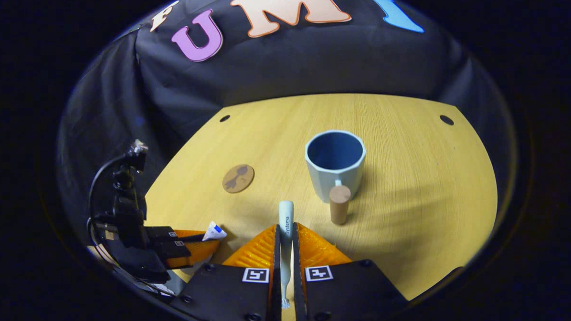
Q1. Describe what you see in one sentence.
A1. A gripper with orange fingers holds a slim pale object over a light wooden table with a pale blue mug, a brown cylinder and a round brown disc, while another gripper sits at the left and colourful letters hang on a dark cloth behind.

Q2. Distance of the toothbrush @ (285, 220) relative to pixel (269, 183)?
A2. around 16.9 cm

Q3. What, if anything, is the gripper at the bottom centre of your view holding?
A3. It is holding a slim, pale object that looks like a toothbrush.

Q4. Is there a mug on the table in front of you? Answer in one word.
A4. Yes

